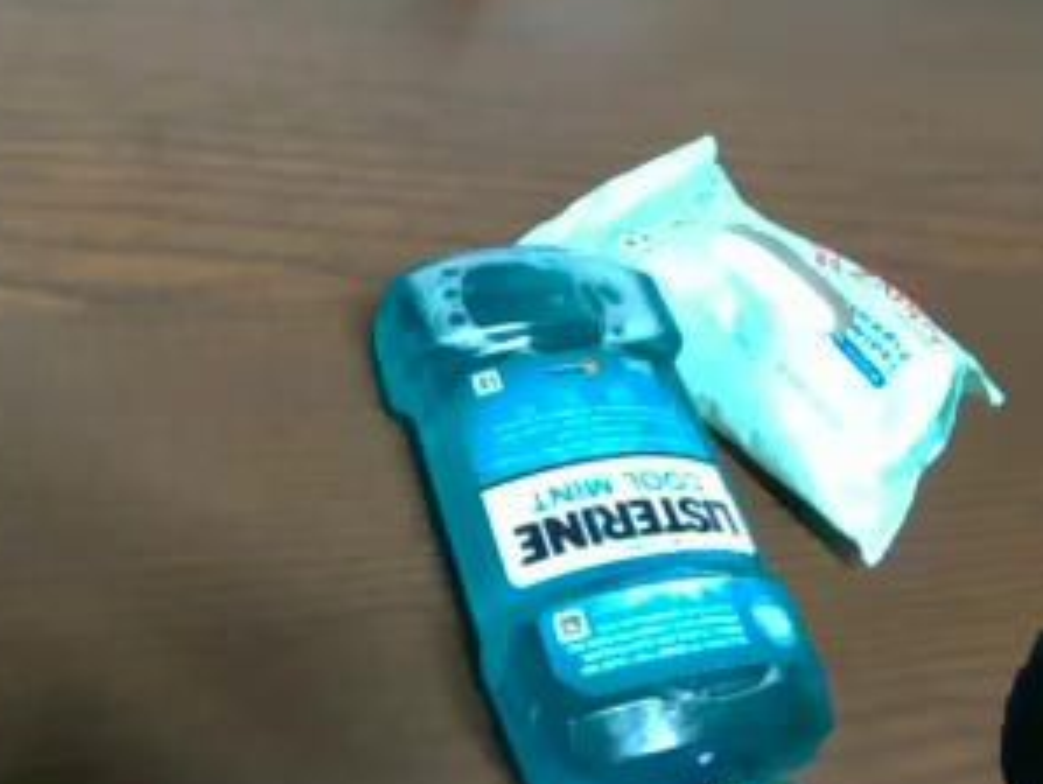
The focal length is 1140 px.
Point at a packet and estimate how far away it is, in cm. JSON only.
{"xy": [827, 376], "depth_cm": 28.6}
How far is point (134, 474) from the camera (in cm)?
26.4
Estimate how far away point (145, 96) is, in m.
0.366
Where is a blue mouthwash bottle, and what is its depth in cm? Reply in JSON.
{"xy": [649, 673], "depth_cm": 21.1}
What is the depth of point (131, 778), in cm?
21.5
